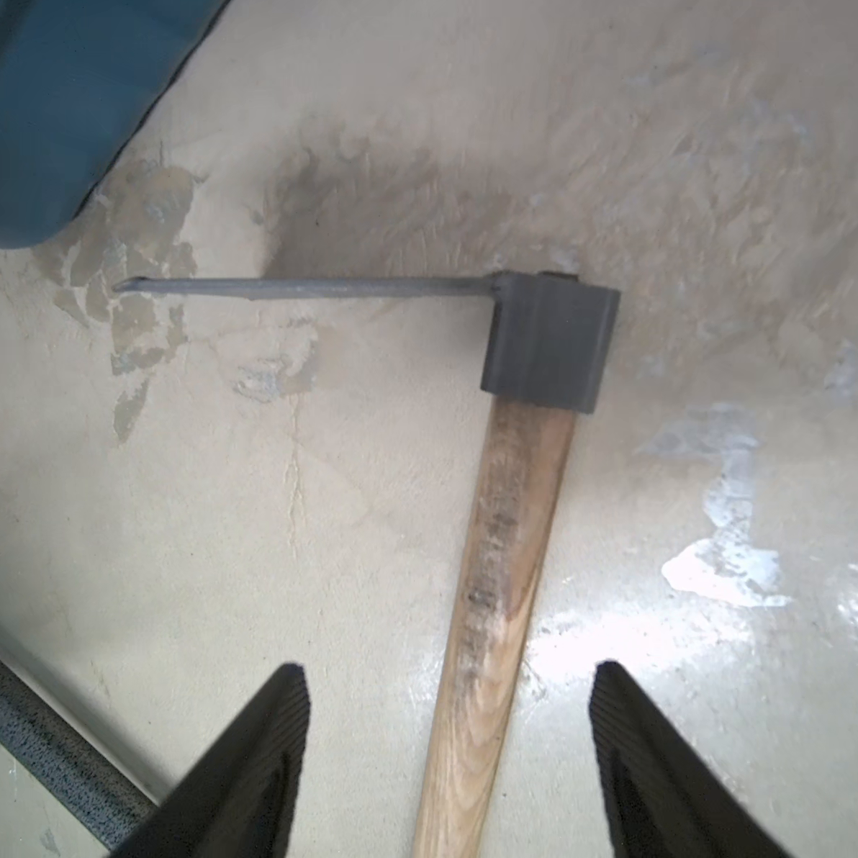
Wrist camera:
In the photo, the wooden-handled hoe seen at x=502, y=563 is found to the right of the gripper.
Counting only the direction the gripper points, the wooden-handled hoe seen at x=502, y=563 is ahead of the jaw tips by 49 mm.
